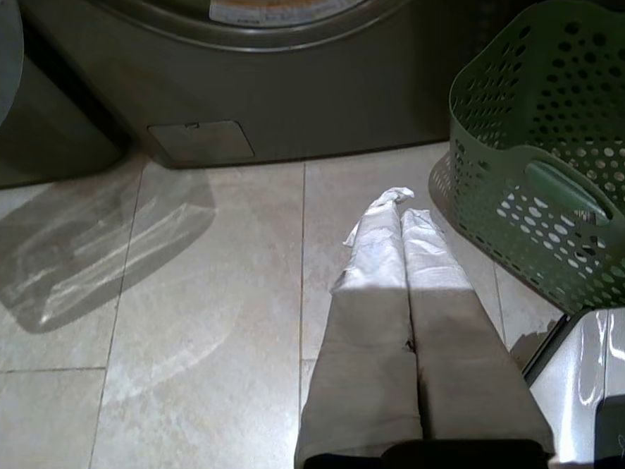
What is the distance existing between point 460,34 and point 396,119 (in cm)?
18.8

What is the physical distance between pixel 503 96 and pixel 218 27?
435 millimetres

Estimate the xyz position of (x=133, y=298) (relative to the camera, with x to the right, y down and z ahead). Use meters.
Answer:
(-0.313, 0.113, 0.843)

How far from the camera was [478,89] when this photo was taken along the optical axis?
61.8 centimetres

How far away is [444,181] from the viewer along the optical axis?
2.736ft

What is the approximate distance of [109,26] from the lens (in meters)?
0.617

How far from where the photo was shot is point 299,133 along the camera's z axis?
81.6 centimetres

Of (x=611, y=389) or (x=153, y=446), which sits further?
(x=153, y=446)

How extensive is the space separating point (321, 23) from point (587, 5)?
34.9cm

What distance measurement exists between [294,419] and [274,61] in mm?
536

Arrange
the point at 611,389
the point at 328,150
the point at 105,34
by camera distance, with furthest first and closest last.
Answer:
the point at 328,150, the point at 105,34, the point at 611,389

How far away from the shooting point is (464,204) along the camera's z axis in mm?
673

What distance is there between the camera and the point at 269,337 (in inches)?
30.38

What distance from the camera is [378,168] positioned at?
0.870 metres

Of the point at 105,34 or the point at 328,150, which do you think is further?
the point at 328,150

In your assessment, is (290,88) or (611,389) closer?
(611,389)

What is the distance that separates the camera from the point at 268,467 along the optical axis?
68.8cm

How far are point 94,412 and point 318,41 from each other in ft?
2.209

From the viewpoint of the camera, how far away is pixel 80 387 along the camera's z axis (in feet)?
2.605

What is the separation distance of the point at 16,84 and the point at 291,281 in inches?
18.25

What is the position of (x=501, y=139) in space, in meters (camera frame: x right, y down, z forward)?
(0.339, -0.170, 0.798)

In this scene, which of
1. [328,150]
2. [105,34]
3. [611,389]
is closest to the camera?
[611,389]

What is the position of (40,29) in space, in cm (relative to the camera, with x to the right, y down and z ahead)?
(-34.7, -26.4, 62.9)
